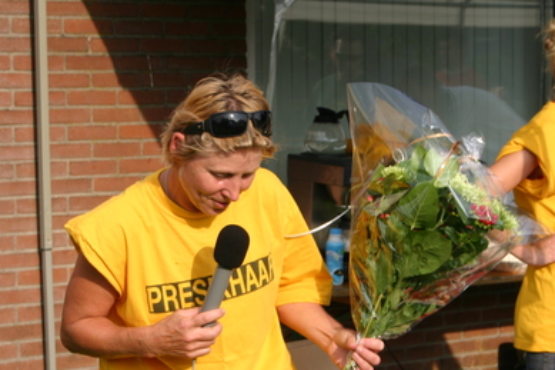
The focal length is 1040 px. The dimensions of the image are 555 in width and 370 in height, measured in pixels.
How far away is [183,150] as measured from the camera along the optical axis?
2.40 m

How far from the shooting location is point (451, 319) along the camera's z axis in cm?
656

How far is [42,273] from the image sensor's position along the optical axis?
5437mm

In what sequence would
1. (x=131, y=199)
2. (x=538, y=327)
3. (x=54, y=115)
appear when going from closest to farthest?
(x=131, y=199) < (x=538, y=327) < (x=54, y=115)

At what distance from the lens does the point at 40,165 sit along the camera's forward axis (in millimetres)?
5198

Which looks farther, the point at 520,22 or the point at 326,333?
the point at 520,22

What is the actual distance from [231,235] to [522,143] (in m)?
1.75

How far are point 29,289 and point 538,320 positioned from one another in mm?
2846

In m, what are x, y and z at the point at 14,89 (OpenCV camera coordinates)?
(-1.33, -0.48, 5.37)

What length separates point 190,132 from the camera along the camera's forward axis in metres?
2.38

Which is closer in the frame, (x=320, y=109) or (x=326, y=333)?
(x=326, y=333)

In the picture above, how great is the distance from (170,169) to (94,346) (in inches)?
18.0

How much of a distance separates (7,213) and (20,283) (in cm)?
37

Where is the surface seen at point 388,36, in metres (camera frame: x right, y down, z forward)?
(0.69, -0.91, 6.42)

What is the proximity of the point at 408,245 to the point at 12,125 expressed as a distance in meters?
3.31

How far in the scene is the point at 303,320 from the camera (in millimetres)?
2732

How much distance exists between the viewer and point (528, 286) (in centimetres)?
373

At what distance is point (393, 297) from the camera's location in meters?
2.61

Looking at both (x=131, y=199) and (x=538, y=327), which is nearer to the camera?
(x=131, y=199)

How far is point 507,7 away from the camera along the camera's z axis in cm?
687

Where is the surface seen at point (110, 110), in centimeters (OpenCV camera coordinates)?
(-89, -40, 564)

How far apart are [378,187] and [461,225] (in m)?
0.23

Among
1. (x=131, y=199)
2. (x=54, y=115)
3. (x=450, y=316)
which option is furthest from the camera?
(x=450, y=316)
